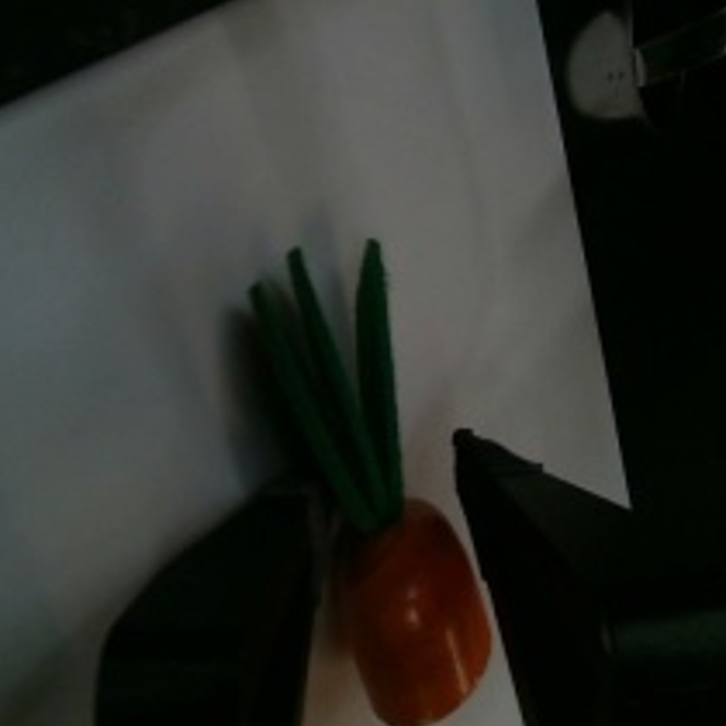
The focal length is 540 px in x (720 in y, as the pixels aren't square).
depth of the white sheet at pixel (140, 247)
Answer:
4.6 inches
depth of the tiny orange toy carrot at pixel (420, 617)
Answer:
5.0 inches
depth of the surface at (700, 668)
Answer:
2.8 inches
